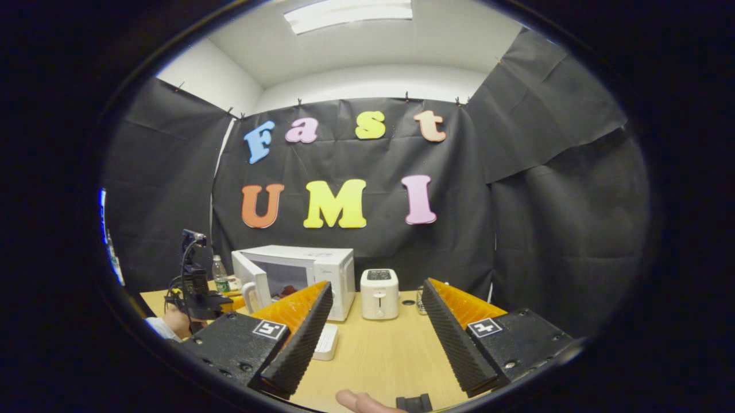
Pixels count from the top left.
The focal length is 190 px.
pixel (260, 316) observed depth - 7.8 cm.
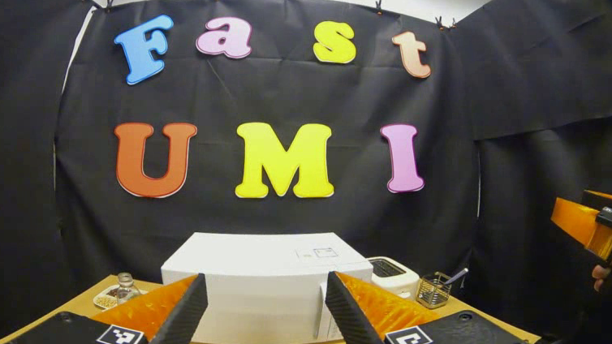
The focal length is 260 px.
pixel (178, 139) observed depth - 79.0 cm.
